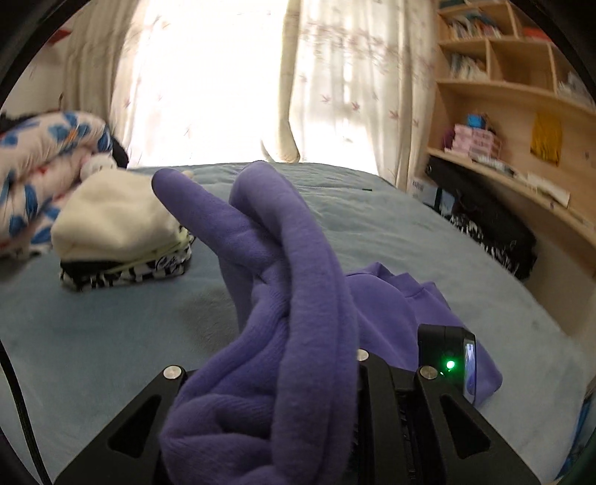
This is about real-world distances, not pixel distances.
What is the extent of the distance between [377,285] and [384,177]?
45.19 inches

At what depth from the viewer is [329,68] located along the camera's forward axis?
922mm

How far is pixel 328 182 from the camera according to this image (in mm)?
966

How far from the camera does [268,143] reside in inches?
43.52

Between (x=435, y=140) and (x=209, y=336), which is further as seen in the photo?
(x=435, y=140)

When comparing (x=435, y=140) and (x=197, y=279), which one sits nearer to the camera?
(x=197, y=279)

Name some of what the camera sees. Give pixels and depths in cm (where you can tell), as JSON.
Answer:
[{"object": "bed cover", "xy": [93, 335]}, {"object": "floral quilt", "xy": [37, 168]}, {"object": "black bag", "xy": [491, 231], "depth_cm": 75.9}, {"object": "large purple sweatshirt", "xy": [298, 291]}]

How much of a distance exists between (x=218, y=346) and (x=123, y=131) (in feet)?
4.272

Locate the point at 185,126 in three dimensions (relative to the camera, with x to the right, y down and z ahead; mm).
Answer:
(-582, -665, 960)

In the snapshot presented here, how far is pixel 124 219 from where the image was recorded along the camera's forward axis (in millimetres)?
307

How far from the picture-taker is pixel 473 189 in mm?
819

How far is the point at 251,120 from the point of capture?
1.019 metres

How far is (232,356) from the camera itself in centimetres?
7.2

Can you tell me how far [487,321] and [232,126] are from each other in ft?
4.203

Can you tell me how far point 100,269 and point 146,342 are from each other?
16.5 centimetres

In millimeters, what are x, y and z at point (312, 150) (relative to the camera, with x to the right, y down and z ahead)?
(87, -565, 1168)

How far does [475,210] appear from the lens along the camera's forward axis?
824 mm

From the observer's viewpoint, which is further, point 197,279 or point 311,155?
point 311,155
